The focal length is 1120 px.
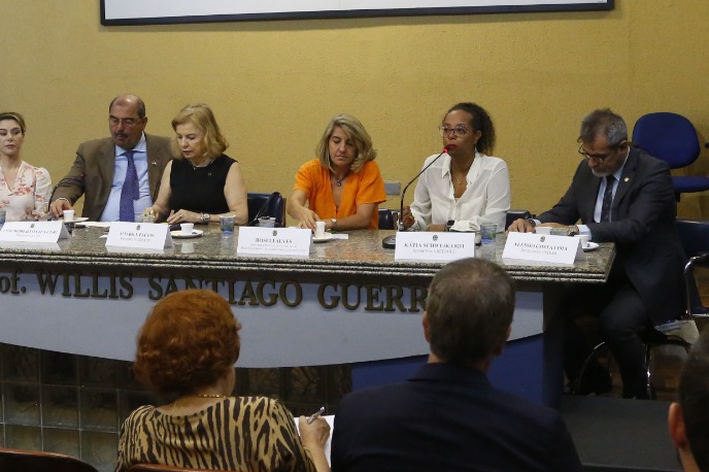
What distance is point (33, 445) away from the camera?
378cm

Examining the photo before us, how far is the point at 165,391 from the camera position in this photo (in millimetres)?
2035

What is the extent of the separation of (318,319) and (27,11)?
4933mm

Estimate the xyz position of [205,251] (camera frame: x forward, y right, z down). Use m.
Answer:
(3.48, -0.46, 0.05)

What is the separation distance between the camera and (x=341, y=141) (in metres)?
4.31

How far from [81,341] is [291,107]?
12.1 ft

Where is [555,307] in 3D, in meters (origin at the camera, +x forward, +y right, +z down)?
(3.29, 0.58, 0.20)

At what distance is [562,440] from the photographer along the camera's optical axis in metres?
1.82

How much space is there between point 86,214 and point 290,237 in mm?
1784

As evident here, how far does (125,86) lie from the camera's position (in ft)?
23.9

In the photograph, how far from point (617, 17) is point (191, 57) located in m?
2.66

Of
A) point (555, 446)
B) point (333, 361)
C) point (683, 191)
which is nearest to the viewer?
point (555, 446)

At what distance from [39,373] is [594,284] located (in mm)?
1858

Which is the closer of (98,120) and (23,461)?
(23,461)

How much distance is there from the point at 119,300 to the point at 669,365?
2553 mm

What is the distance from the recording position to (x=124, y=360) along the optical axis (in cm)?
356

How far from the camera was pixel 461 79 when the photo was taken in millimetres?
6646

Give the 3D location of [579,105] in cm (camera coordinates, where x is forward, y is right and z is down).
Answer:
(649, 130, -76)

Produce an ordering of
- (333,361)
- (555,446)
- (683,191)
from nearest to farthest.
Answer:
1. (555,446)
2. (333,361)
3. (683,191)

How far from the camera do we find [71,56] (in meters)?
7.35

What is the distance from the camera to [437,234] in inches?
131

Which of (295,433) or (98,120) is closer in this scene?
(295,433)

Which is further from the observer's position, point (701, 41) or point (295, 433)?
point (701, 41)
